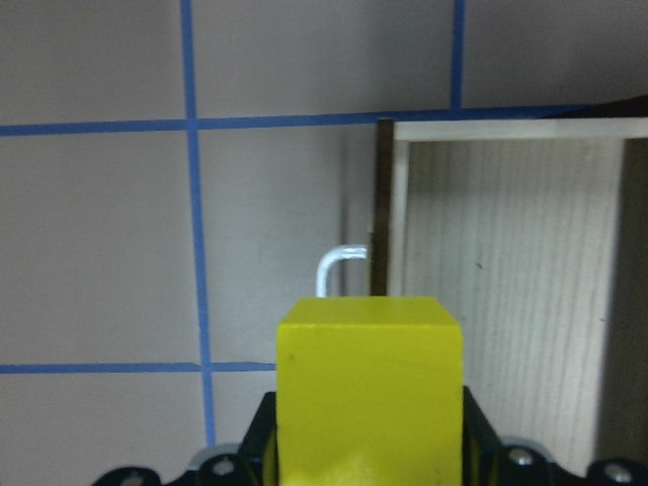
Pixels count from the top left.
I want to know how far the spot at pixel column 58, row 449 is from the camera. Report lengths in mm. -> Around 496 mm.
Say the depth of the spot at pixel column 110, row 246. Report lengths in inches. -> Around 17.9 in.
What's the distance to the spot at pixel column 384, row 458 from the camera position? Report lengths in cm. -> Around 13.0 cm.
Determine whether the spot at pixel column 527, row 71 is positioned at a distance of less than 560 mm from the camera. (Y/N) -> Y.
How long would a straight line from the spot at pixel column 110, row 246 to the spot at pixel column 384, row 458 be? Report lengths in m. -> Around 0.400 m.
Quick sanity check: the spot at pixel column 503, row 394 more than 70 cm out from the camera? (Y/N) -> N.
